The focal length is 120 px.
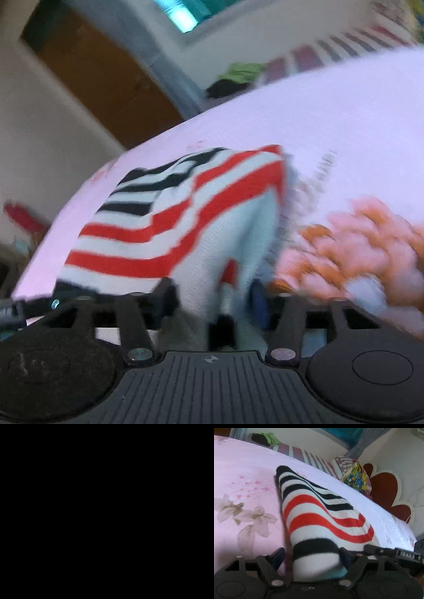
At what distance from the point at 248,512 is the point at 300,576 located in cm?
12.8

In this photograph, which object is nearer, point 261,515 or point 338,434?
point 261,515

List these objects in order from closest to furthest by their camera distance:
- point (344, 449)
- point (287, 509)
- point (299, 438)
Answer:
point (287, 509), point (299, 438), point (344, 449)

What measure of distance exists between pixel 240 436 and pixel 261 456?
1.468 meters

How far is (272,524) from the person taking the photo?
173 millimetres

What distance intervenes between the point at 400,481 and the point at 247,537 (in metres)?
1.854

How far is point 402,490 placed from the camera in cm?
133.4

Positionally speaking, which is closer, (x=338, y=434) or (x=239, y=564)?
(x=239, y=564)

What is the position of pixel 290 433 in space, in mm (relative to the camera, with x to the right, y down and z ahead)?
(-408, -1202, 1379)

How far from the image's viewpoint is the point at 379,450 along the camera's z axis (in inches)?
71.47

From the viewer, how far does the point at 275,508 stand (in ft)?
0.654

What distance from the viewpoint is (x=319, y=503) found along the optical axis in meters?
0.170

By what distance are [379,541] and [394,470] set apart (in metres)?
1.726

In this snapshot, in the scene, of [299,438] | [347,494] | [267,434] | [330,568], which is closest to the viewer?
[330,568]

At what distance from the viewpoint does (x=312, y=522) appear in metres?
0.138

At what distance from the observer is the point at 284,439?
4.652 ft

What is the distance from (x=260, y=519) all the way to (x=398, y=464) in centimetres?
208.8

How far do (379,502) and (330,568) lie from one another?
5.738ft

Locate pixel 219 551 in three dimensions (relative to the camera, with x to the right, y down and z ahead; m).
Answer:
(-0.121, 0.044, 0.095)

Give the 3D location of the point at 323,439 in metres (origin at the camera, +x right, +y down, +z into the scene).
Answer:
(0.082, -1.191, 1.583)

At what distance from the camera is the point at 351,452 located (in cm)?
178.2

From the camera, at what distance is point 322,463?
1627mm

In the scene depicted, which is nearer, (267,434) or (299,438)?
(267,434)
